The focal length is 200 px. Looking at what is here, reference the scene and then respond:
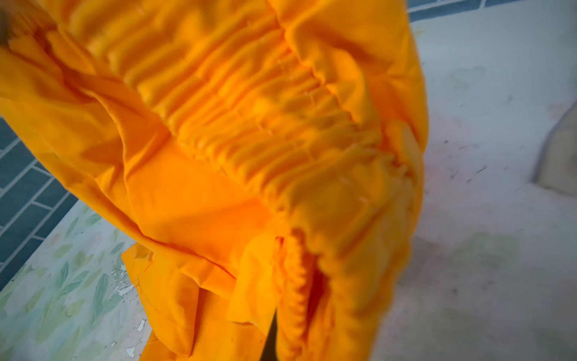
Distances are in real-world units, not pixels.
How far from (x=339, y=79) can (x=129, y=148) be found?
5.13 inches

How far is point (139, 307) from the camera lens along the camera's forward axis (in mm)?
261

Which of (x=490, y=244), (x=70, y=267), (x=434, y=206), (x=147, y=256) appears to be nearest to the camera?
(x=490, y=244)

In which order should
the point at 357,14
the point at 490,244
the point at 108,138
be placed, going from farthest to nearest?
the point at 490,244, the point at 108,138, the point at 357,14

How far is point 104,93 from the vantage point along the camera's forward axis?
0.111m

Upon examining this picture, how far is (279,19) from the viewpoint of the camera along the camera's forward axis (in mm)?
66

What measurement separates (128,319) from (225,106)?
0.322m

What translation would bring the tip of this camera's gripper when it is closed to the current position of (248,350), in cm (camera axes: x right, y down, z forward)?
(-4.0, 8.9, 9.1)

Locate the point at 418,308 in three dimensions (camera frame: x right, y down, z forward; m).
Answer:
(0.103, 0.092, 0.166)

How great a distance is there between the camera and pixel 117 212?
5.53 inches

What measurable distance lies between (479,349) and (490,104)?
0.237 meters

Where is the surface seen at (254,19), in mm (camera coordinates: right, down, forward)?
(-12, -51, 65)

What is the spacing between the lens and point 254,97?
0.066 meters

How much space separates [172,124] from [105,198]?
117 mm

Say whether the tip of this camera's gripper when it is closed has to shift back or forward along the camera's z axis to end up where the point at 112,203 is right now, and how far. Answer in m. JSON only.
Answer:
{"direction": "forward", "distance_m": 0.046}

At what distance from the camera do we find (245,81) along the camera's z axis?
6.7 cm

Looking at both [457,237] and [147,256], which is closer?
[457,237]

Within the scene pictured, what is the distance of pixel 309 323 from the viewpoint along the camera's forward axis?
7.3 cm

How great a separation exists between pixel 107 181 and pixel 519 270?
305 mm

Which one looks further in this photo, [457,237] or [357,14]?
[457,237]

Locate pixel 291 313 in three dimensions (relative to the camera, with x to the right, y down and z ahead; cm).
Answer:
(0.0, 3.9, 6.8)

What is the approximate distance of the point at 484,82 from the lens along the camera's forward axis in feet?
0.824

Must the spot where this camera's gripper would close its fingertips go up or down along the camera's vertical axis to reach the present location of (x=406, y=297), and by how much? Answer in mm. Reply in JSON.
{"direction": "down", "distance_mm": 36}

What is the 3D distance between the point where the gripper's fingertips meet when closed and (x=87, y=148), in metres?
0.145

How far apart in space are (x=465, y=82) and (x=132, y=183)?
37.3 cm

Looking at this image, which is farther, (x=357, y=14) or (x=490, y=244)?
(x=490, y=244)

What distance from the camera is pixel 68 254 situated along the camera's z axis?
0.373m
